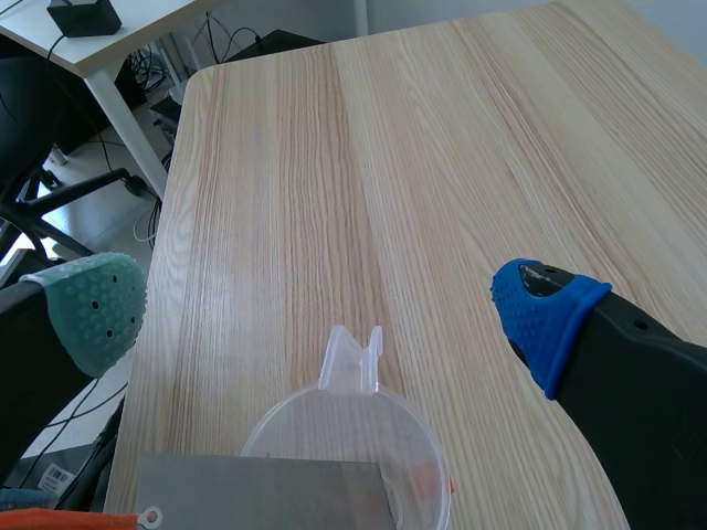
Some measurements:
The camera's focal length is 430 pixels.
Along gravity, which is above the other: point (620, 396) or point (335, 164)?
point (620, 396)
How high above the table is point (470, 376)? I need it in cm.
0.0
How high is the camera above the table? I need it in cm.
29.3
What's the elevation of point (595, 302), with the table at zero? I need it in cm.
21.6
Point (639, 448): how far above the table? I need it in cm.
21.0
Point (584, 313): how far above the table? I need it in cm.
21.5
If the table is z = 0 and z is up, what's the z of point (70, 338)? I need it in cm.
21.9
